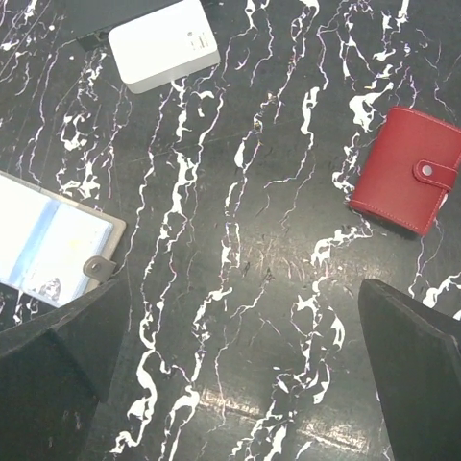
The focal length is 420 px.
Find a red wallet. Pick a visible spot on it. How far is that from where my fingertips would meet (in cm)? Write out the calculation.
Where the fingertips would meet: pixel (243, 288), depth ≈ 14.9 cm
Red wallet: pixel (412, 182), depth ≈ 37.1 cm
Ahead = object depth − fingertip depth = 37.1 − 14.9 = 22.2 cm
Right of the fingertips ≈ 14.8 cm
Down from the fingertips ≈ -6.5 cm
Straight-line distance = √(ahead² + right² + down²) = √(22.2² + 14.8² + (-6.5)²) = 27.5 cm
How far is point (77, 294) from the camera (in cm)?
39.9
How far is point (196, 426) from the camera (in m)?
0.38
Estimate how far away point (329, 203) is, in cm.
40.2
